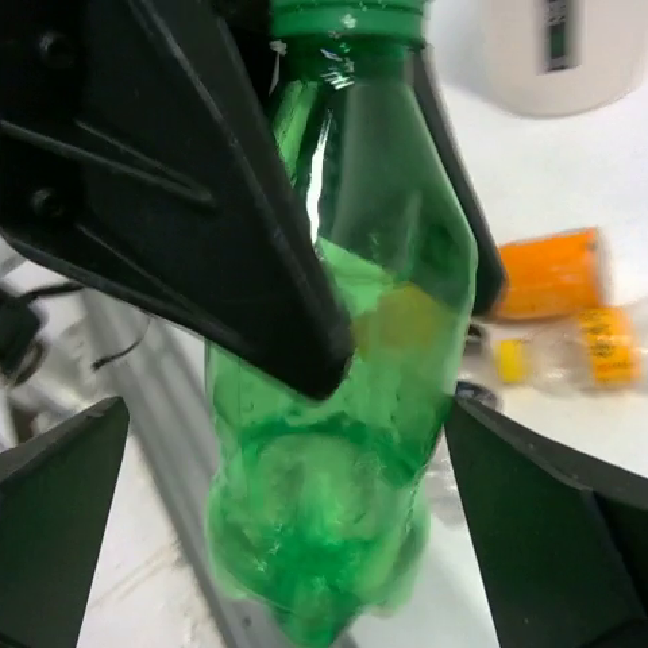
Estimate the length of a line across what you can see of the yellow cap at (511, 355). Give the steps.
True size: about 3.3 cm
Edges: (511, 339), (511, 382)
Size in pixels = 382 - 339 = 43 px
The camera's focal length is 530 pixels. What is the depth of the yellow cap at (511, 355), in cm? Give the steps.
Distance = focal length * true size / size in pixels = 530 * 3.3 / 43 = 40.7 cm
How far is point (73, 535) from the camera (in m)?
0.114
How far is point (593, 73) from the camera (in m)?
0.523
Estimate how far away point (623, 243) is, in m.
0.450
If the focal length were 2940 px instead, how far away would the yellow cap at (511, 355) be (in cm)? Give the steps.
Distance = focal length * true size / size in pixels = 2940 * 3.3 / 43 = 225.6 cm
